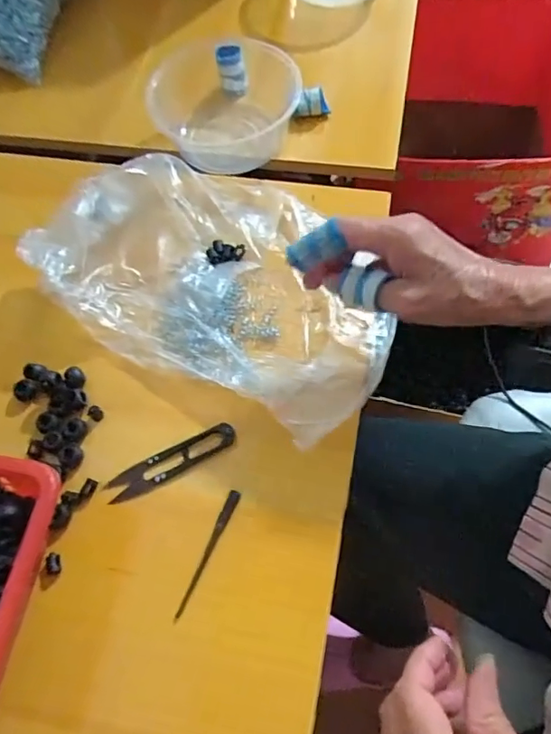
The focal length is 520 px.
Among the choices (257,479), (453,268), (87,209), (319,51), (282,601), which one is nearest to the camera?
(453,268)

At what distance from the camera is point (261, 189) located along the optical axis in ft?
1.61

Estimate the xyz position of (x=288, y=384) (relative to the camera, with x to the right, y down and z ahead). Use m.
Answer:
(0.010, 0.013, 0.401)

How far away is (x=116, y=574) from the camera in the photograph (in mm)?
368

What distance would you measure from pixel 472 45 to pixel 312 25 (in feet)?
1.52

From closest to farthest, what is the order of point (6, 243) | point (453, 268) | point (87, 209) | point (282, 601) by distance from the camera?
point (453, 268), point (282, 601), point (87, 209), point (6, 243)

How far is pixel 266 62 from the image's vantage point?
1.723 feet

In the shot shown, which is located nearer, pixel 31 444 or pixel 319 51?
pixel 31 444

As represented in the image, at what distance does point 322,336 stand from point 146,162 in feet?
0.74

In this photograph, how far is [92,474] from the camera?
401 millimetres

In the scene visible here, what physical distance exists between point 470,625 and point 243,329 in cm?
30.9

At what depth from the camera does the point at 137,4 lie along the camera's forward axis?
72.8cm

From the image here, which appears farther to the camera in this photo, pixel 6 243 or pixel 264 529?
pixel 6 243

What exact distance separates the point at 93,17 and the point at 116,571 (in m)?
0.75

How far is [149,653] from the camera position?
34.4cm

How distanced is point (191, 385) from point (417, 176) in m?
0.49

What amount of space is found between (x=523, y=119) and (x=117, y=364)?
3.212ft

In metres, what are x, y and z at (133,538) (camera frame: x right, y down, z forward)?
(-0.102, 0.123, 0.378)

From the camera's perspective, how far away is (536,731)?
39.3cm

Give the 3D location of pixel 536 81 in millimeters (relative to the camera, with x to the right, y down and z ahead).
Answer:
(482, -526, 960)

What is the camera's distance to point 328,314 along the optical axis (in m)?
0.44

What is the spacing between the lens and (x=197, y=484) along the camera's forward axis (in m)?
0.39

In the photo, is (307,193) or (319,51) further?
(319,51)
